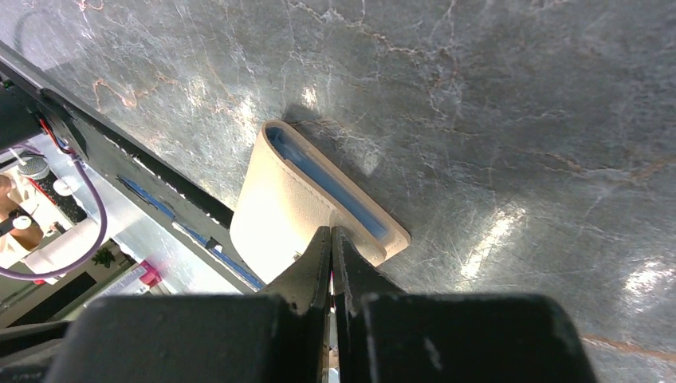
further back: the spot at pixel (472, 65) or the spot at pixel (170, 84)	the spot at pixel (170, 84)
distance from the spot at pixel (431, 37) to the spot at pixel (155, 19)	13.7 centimeters
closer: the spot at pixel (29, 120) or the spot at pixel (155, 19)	the spot at pixel (155, 19)
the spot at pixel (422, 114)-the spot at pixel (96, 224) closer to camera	the spot at pixel (422, 114)
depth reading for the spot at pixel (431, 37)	8.8 centimeters
